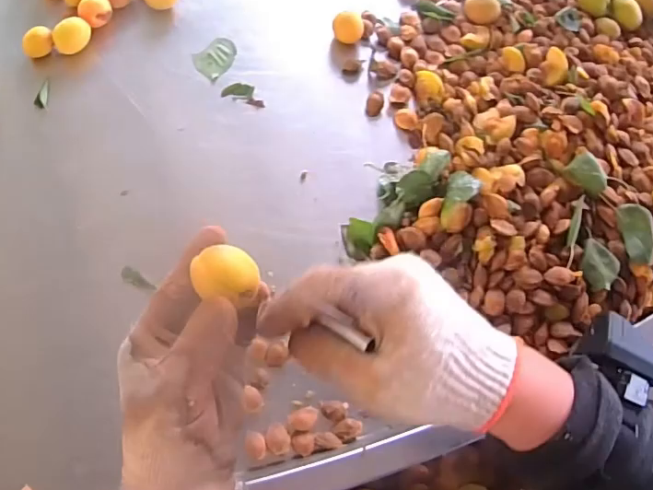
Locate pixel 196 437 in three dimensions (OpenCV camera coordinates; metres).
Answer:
(-0.060, 0.096, 0.264)

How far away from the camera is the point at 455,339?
266mm

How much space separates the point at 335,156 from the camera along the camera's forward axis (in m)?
0.532

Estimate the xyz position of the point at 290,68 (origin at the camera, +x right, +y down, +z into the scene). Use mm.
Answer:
(-34, -179, 556)

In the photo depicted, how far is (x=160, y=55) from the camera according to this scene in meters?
0.551

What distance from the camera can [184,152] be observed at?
521mm

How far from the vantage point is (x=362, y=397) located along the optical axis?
0.903 feet

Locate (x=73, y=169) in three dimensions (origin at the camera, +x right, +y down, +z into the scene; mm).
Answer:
(-244, -72, 507)

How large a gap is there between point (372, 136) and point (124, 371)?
1.141ft

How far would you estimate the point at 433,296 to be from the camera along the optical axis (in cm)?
27.5

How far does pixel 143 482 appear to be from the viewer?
267 millimetres

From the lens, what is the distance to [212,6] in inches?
22.45

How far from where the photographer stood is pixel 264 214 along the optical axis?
20.02 inches
